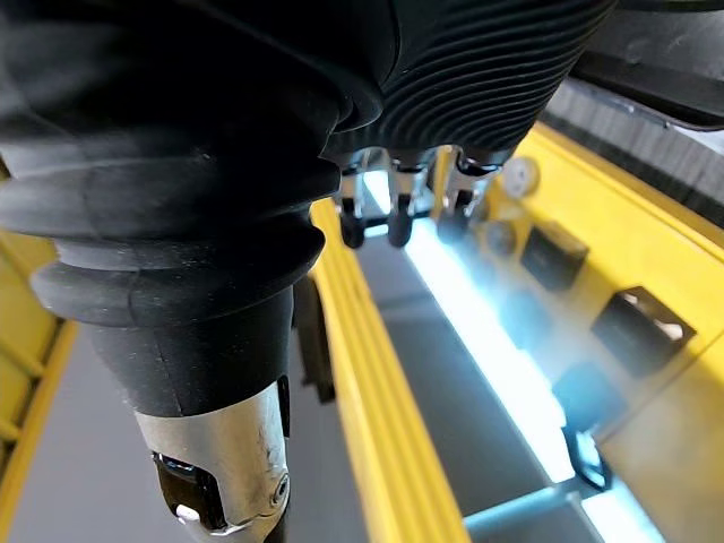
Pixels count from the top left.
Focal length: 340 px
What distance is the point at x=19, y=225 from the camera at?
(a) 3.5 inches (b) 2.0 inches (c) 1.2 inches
b
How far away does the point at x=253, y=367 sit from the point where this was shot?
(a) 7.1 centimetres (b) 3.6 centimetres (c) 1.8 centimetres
a
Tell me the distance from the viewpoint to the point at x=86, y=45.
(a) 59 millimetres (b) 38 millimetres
b
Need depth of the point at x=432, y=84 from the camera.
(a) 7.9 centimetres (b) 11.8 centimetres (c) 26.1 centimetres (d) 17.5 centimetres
a
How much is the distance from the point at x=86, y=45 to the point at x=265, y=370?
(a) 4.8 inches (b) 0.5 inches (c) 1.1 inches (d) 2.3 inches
d
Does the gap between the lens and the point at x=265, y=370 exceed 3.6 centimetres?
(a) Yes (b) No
a
